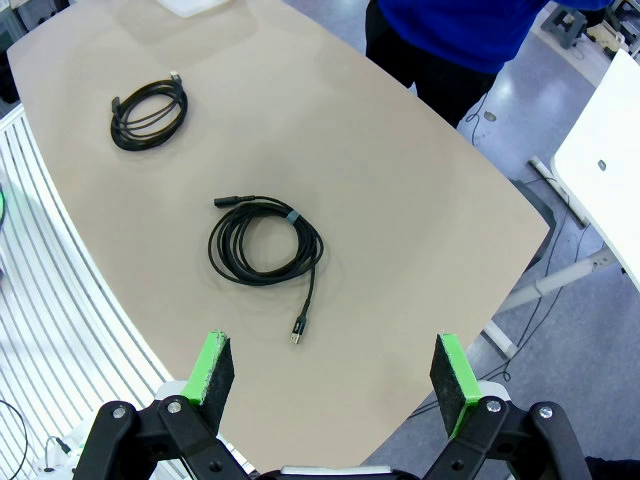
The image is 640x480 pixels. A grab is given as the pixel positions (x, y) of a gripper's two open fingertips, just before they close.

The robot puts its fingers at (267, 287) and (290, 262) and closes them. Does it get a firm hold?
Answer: No

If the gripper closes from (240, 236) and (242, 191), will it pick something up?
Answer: No

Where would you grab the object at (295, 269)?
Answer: [[276, 291], [282, 259]]

